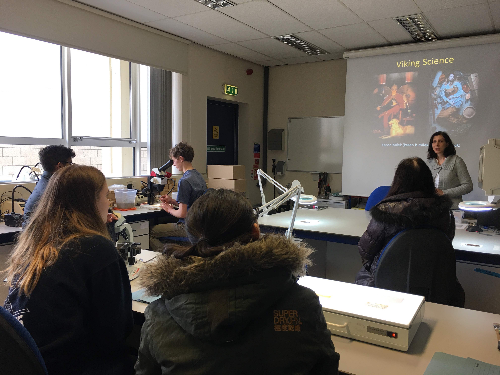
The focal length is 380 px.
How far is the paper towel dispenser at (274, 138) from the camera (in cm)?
634.0
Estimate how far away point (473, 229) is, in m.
2.754
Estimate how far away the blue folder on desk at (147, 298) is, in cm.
159.3
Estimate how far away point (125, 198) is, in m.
3.881
